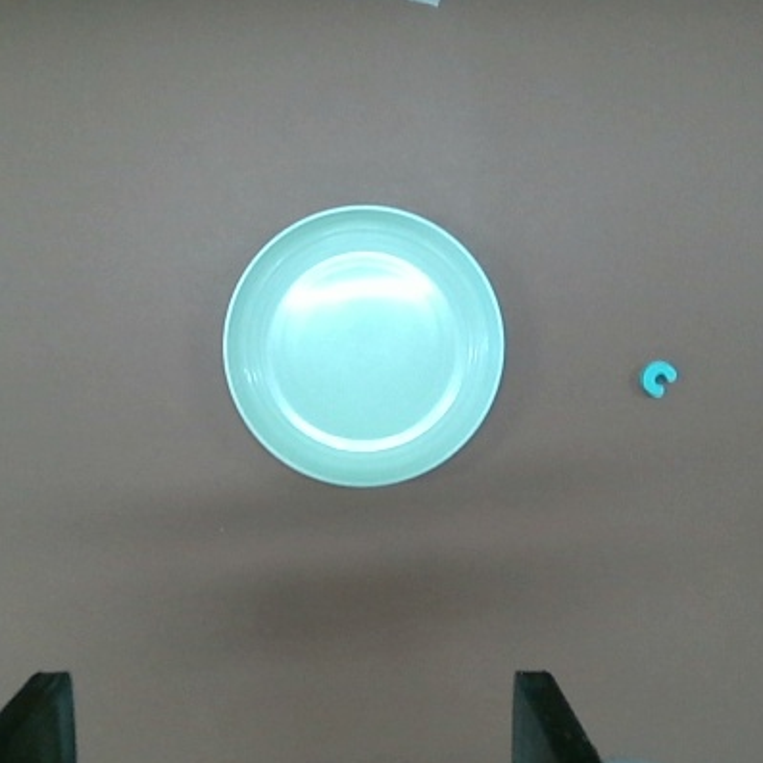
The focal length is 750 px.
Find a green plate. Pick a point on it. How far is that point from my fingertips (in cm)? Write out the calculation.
Where the fingertips would meet: at (295, 687), depth ≈ 16.4 cm
Green plate: at (364, 321), depth ≈ 54.3 cm
Forward = object depth - fingertip depth = 54.3 - 16.4 = 37.9 cm
Right of the fingertips ≈ 2.6 cm
Down from the fingertips ≈ -12.4 cm
Total distance = √(forward² + right² + down²) = √(37.9² + 2.6² + (-12.4)²) = 40.0 cm
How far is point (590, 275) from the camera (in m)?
0.54
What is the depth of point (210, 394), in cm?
55.4
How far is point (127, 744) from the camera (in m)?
0.58
